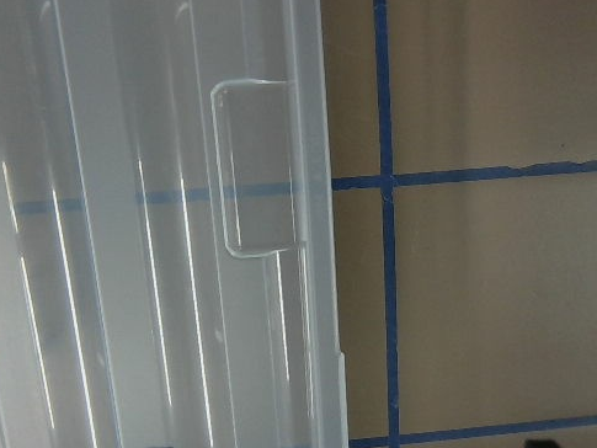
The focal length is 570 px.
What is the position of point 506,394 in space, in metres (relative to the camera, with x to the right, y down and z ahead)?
(0.190, 0.156, 0.514)

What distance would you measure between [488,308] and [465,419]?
0.107m

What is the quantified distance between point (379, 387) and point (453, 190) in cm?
18.5

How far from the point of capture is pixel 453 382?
0.509 m

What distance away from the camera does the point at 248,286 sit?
1.437ft

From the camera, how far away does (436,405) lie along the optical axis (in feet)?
1.679

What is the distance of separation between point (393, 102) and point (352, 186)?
0.074 meters

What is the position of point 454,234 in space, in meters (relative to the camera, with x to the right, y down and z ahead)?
(0.133, 0.009, 0.486)

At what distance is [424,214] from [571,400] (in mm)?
229

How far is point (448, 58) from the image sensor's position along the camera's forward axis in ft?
1.511

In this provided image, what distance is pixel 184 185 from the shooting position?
44.0 centimetres

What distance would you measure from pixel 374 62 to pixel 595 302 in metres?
0.287

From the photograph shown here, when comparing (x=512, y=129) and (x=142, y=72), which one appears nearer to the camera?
(x=142, y=72)

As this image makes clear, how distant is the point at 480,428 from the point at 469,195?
0.218 metres

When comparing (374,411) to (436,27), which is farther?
(374,411)

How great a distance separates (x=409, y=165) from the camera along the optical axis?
0.473 meters

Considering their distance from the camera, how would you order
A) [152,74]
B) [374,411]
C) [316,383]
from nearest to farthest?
[316,383]
[152,74]
[374,411]

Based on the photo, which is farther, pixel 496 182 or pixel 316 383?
pixel 496 182

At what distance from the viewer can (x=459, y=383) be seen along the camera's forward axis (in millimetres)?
510

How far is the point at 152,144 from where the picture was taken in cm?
43.7

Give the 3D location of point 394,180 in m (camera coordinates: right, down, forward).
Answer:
(0.079, -0.036, 0.475)

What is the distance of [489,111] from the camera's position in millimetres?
470

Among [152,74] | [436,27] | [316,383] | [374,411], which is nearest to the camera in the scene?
[316,383]
